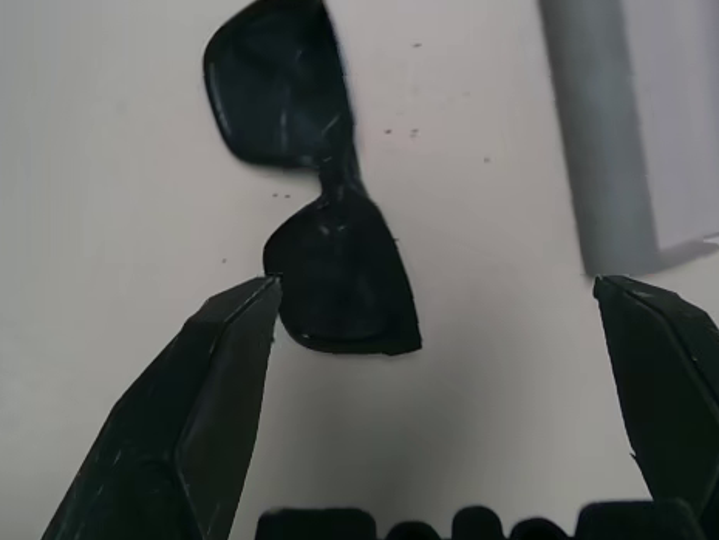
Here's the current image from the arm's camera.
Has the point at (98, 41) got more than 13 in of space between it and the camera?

no

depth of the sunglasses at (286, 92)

21.3 cm

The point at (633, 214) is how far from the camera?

23.5 cm

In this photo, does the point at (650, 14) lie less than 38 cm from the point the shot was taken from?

yes

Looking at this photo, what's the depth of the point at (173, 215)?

22.2 cm

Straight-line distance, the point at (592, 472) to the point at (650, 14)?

20.3 cm

